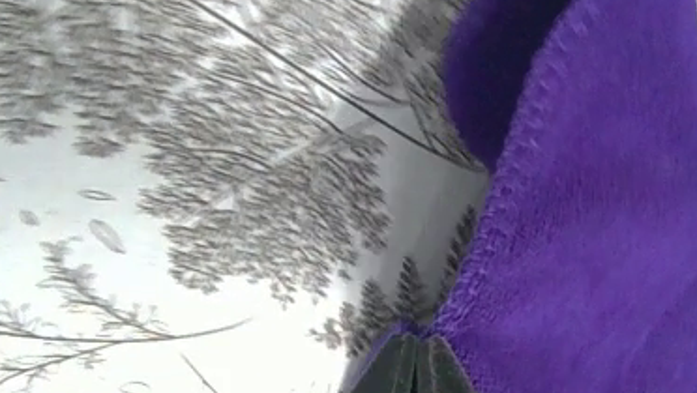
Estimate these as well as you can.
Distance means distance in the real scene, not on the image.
How far does point (649, 130) sit from point (396, 377)? about 0.131 m
How far does point (250, 126) sit from point (145, 118)? about 0.023 m
How far does point (85, 120) sit from point (210, 373)? about 0.068 m
If I'm looking through this camera, how far away is point (210, 373)? about 0.201 m
i need the depth for point (649, 130) about 0.215 m
By how much does the camera's distance to point (85, 120) exceed its distance to point (396, 377)? about 0.059 m
